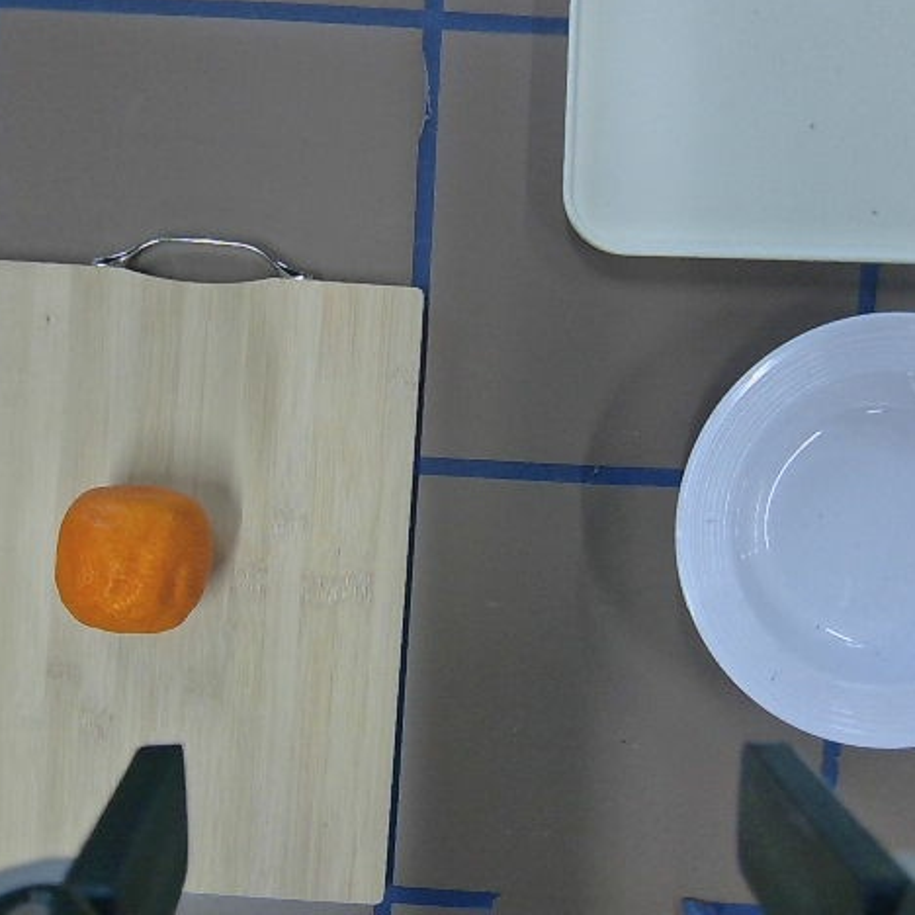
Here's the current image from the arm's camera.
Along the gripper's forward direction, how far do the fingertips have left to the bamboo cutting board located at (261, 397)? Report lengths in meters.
0.335 meters along the approach axis.

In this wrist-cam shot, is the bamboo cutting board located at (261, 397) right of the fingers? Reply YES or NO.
NO.

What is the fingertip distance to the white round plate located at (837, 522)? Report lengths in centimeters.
My estimate: 40.1 centimeters.

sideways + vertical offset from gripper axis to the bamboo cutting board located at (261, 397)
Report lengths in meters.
In the gripper's frame, pointing the fingers straight at the bamboo cutting board located at (261, 397) calls for a shift of 0.079 meters to the left and 0.048 meters up.

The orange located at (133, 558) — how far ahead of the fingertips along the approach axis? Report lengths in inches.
Approximately 10.1 inches.

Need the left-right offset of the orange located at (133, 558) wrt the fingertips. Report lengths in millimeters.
For the orange located at (133, 558): 129 millimeters to the left.

